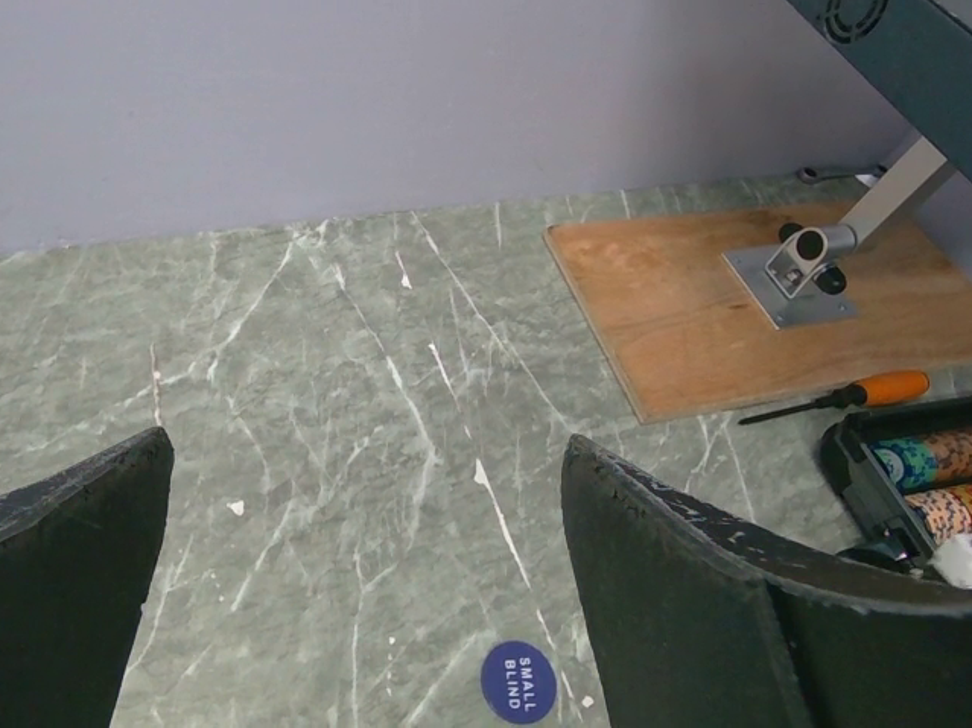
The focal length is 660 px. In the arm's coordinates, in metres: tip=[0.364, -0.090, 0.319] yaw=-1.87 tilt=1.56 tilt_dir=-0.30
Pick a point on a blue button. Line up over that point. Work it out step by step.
Blue button: pixel (516, 675)
Going straight down, the gripper lands at: (315, 713)
Offset right in the picture ≈ 0.124 m
Offset up in the picture ≈ 0.026 m
Picture right, in the arm's axes = (cos(yaw), sin(yaw)) = (cos(-1.87), sin(-1.87)) = (-0.295, -0.956)
Picture up, in the arm's axes = (-sin(yaw), cos(yaw)) = (0.956, -0.295)
Move = offset right * picture right + offset up * picture up = 0.124 * (-0.295, -0.956) + 0.026 * (0.956, -0.295) = (-0.012, -0.126) m
New position = tip + move = (0.364, -0.090) + (-0.012, -0.126) = (0.352, -0.216) m
Length of the move = sqrt((-0.012)^2 + (-0.126)^2) = 0.127 m
Lined up to begin with (within 0.02 m)? 0.127 >= 0.02, so no
